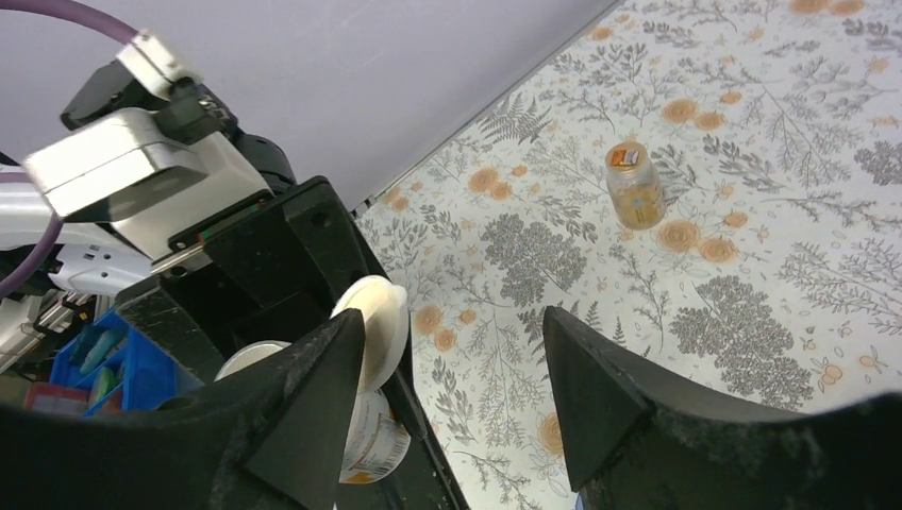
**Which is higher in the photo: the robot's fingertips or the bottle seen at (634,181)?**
the bottle seen at (634,181)

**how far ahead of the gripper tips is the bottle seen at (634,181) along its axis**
264 millimetres

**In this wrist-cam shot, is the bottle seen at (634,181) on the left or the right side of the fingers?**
right

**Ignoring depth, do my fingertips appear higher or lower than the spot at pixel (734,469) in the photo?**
higher

